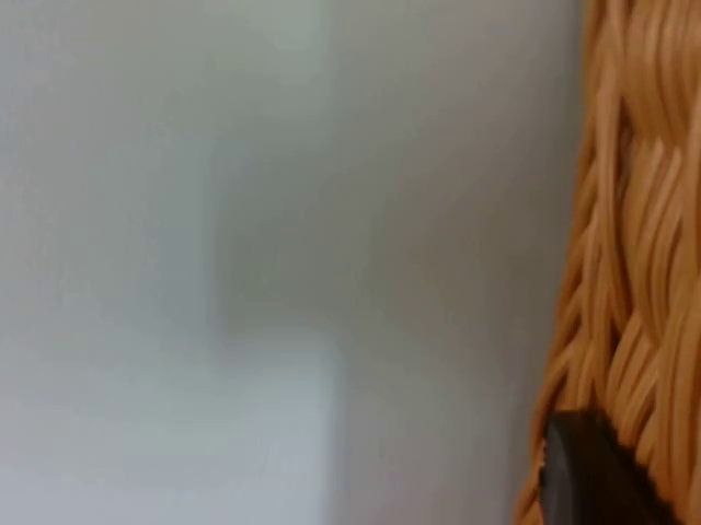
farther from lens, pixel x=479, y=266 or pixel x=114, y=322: pixel x=479, y=266
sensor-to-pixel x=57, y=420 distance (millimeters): 125
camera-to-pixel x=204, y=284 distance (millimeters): 127
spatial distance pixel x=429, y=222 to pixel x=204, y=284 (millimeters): 48
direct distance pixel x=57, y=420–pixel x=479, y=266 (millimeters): 90
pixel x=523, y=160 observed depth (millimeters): 145
